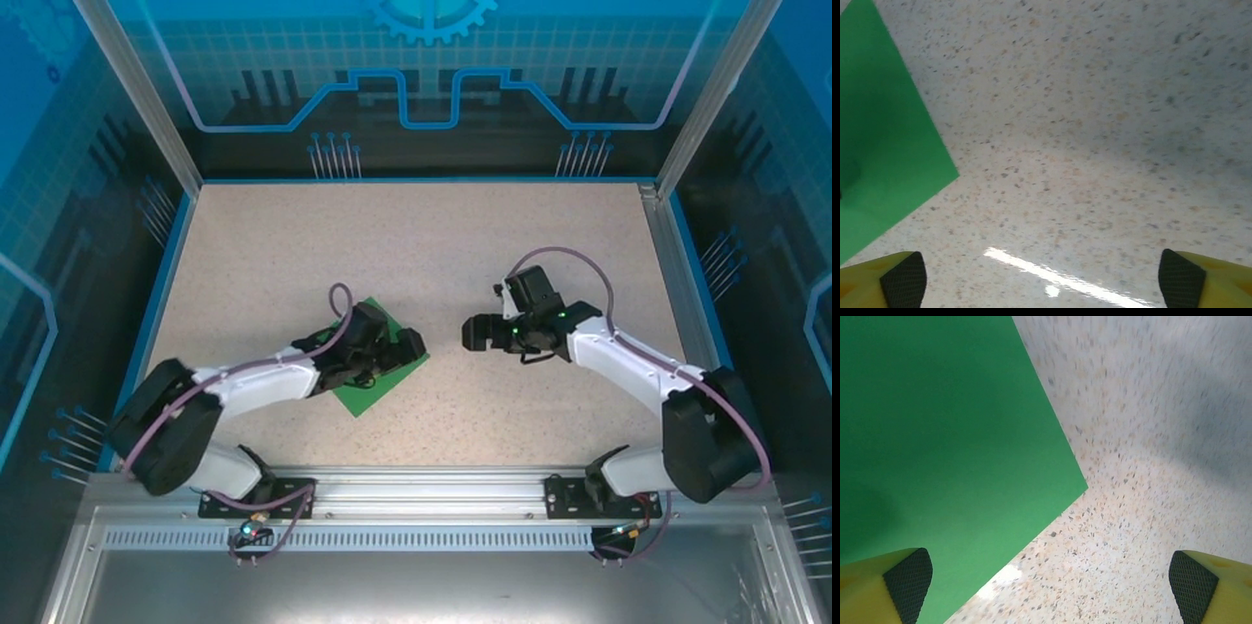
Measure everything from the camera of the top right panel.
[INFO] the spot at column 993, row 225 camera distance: 0.194 m
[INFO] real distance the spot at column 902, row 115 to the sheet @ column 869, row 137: 0.045 m
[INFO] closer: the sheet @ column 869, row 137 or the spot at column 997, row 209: the spot at column 997, row 209
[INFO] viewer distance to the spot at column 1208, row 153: 0.144 m
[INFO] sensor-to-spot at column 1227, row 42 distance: 0.141 m
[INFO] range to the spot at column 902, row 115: 0.227 m
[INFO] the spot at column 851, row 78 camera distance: 0.252 m
